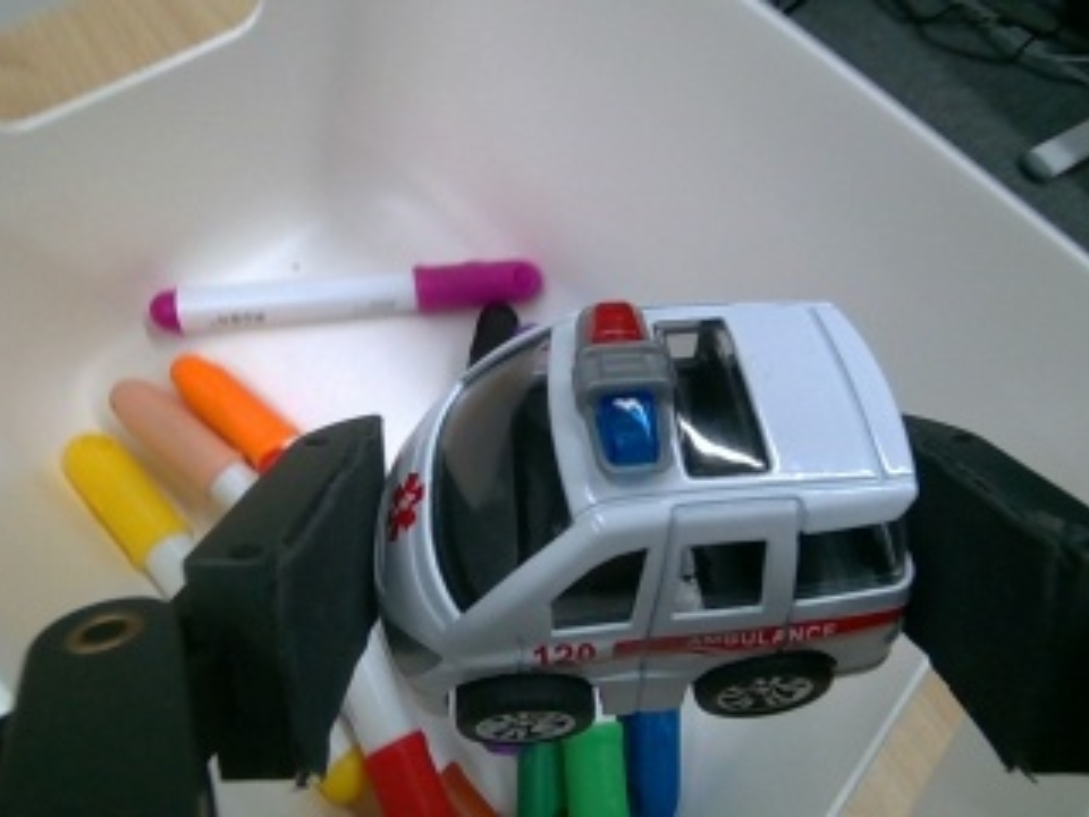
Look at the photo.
Operator: Seen from the wrist camera, is moving the toy ambulance @ <651, 485> toward the magenta cap @ <467, 284> a move to the right or to the left?
Options: left | right
Robot: left
Operator: Moving the white bin @ <641, 144> horizontally to reach the magenta cap @ <467, 284>: right or left?
Options: right | left
Robot: left
Operator: With respect to the image's vertical axis, is the white bin @ <641, 144> displaced down or up from the magenta cap @ <467, 284>?
Options: down | up
Robot: up
Operator: Is the toy ambulance @ <651, 485> narrower than 14 centimetres or not?
Options: No | Yes
Robot: Yes
Operator: Thinking about the magenta cap @ <467, 284>, would the toy ambulance @ <651, 485> need to go farther away from the camera or closer to the camera to end up in the same spot?
Options: closer | farther
Robot: farther
Operator: does moving the white bin @ <641, 144> to the toy ambulance @ <651, 485> mean bringing it closer to the camera or farther from the camera?
Options: farther | closer
Robot: closer
